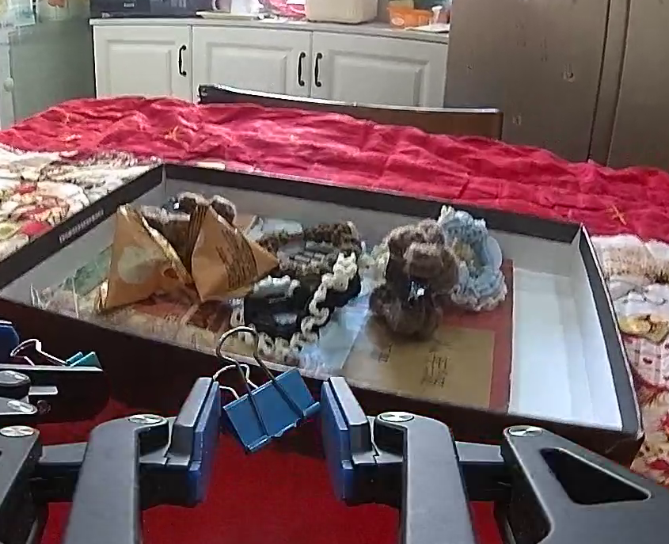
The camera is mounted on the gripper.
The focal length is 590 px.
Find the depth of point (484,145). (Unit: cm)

64.2 cm.

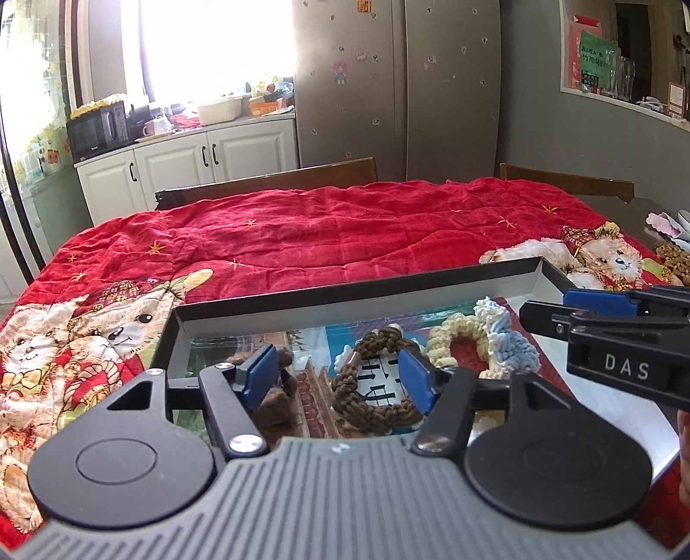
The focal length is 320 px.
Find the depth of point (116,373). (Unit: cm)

20.3 cm.

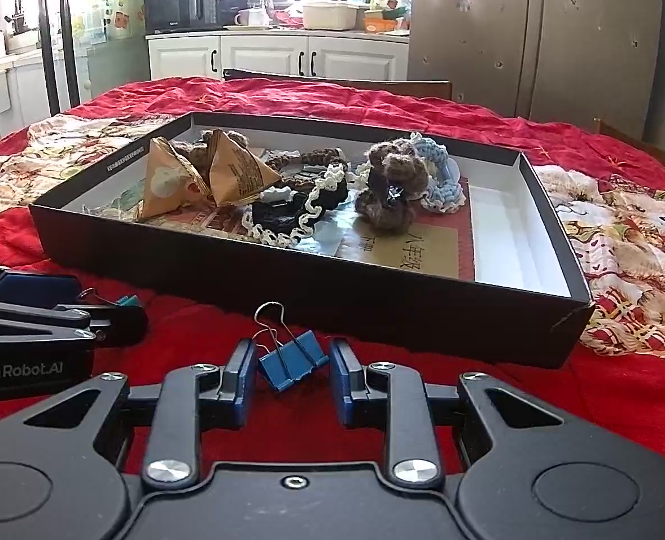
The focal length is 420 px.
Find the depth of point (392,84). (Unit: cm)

72.3 cm.

